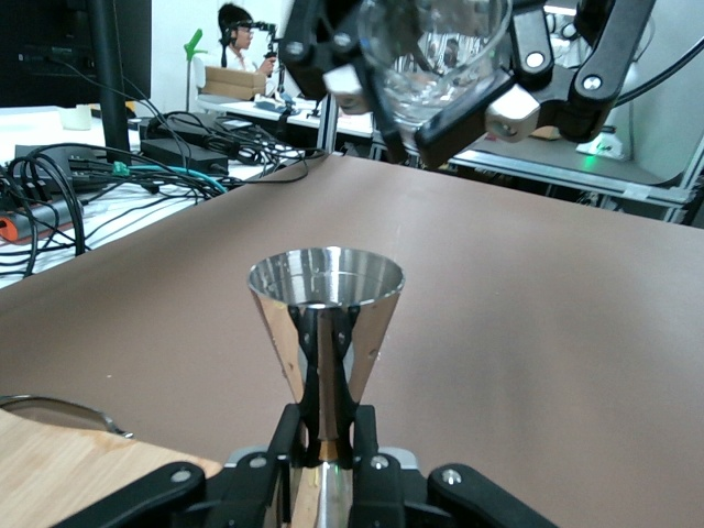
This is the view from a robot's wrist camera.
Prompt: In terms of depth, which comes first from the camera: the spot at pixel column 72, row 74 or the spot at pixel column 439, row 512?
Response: spot at pixel column 439, row 512

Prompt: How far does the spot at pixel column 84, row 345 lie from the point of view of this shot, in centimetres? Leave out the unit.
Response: 34.5

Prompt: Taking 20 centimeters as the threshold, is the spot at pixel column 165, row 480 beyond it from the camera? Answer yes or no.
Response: No

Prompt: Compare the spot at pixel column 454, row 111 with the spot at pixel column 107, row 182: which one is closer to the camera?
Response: spot at pixel column 454, row 111

